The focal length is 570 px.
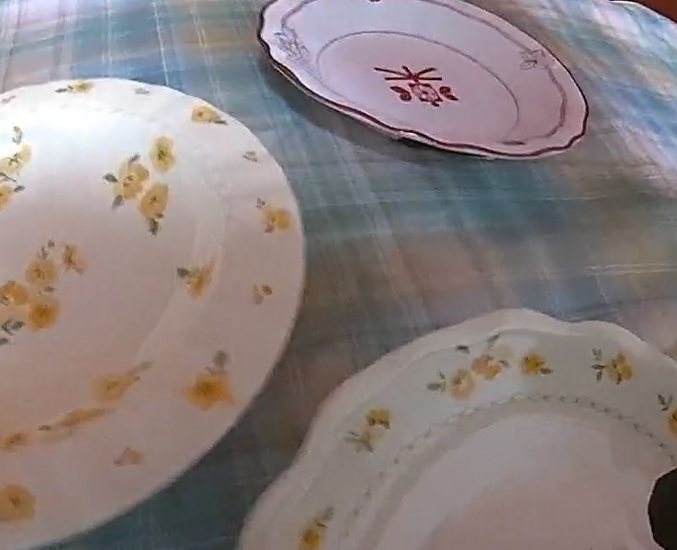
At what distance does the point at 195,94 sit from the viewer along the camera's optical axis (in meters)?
0.274

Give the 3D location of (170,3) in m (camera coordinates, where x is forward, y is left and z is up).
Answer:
(0.337, 0.101, 0.187)

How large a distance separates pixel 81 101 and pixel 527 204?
0.670 feet

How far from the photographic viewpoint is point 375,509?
0.152 m

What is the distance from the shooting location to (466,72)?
31.7 cm

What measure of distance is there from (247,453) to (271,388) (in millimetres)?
24

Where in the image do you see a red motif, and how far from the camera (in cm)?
(423, 73), 30.7 cm

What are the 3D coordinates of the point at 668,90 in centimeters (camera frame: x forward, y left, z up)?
(40.4, -27.8, 17.1)

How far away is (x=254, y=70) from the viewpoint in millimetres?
294

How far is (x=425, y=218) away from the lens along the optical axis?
0.798ft

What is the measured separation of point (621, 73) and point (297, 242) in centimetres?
35.6

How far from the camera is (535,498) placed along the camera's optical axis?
0.569 ft

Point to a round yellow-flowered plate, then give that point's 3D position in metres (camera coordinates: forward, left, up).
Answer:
(33, 317), at (0.178, 0.106, -0.011)

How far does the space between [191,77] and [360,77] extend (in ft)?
0.288

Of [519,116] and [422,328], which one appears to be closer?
[422,328]

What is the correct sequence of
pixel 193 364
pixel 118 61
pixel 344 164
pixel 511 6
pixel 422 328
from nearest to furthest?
1. pixel 193 364
2. pixel 422 328
3. pixel 344 164
4. pixel 118 61
5. pixel 511 6

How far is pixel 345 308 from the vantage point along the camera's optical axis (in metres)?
0.207

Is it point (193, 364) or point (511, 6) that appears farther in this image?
point (511, 6)

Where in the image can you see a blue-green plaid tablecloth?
[566,252]

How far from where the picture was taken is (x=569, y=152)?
11.83 inches
